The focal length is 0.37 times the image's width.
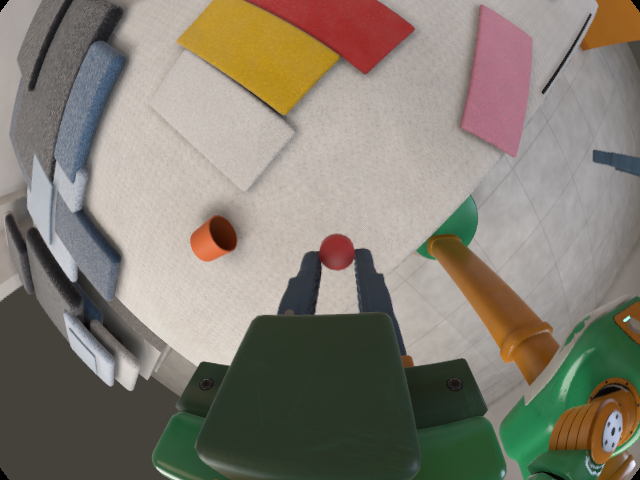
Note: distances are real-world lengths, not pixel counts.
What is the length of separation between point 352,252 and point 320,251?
0.021 m

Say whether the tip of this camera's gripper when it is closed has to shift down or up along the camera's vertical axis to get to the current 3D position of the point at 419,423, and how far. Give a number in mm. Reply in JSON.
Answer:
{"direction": "down", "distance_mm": 26}

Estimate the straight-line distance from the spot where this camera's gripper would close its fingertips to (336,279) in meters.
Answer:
0.292

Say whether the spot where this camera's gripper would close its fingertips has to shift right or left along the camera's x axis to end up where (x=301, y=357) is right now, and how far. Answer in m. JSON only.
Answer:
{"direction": "left", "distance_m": 0.016}

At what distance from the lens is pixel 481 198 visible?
1.040 metres

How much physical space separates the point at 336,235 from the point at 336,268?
0.074 ft

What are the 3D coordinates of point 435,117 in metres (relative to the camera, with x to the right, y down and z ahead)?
(0.194, -0.206, 0.329)

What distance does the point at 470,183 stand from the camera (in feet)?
1.188

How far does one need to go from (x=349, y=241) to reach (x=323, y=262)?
0.023 meters

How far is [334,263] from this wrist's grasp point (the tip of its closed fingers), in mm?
12

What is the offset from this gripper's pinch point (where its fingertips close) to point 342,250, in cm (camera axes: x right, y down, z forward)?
(0.2, -0.8, -1.5)

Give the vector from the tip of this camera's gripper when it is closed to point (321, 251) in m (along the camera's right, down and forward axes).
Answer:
(-0.012, -0.007, -0.011)

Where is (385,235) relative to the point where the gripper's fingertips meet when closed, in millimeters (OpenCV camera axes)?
(104, -23, 245)

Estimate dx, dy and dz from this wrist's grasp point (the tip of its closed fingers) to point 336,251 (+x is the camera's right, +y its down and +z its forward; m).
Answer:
(-0.002, -0.007, -0.016)

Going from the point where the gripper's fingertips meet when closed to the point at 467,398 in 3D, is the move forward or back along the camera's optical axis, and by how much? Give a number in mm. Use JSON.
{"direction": "back", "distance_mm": 127}

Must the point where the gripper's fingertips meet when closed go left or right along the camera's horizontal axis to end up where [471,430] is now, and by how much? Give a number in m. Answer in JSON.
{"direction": "right", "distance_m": 0.020}

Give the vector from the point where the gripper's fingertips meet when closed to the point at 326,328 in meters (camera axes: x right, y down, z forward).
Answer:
(-0.011, 0.003, -0.123)

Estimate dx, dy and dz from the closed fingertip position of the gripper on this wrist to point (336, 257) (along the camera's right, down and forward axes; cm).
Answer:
(-0.2, -0.3, -1.6)

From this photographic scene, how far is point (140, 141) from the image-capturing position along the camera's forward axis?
377 mm

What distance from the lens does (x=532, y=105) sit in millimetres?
283
